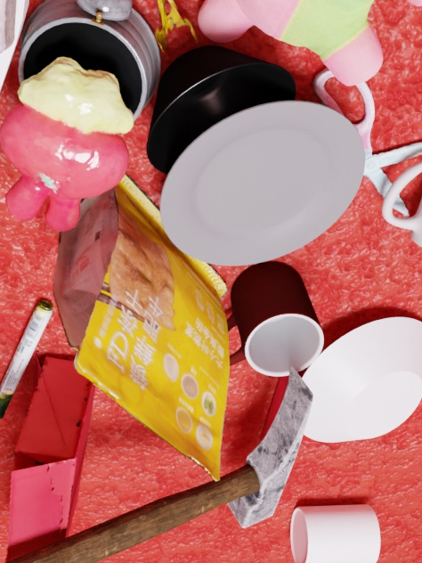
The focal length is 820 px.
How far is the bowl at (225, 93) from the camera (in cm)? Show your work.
Edges: (147, 157), (289, 73)
True span ~ 12.5 cm
Span in pixels = sqrt((289 - 147)**2 + (157 - 73)**2) = 165 px
Depth = focal length * true span / span in pixels = 820 * 12.5 / 165 = 62.1 cm
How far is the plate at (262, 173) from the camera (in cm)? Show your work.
Edges: (164, 183), (360, 183)
True span ~ 16.4 cm
Span in pixels = 360 - 164 = 196 px
Depth = focal length * true span / span in pixels = 820 * 16.4 / 196 = 68.6 cm
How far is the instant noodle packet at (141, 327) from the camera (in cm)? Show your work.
Edges: (124, 178), (216, 479)
True span ~ 25.4 cm
Span in pixels = sqrt((216 - 124)**2 + (479 - 178)**2) = 315 px
Depth = focal length * true span / span in pixels = 820 * 25.4 / 315 = 66.1 cm
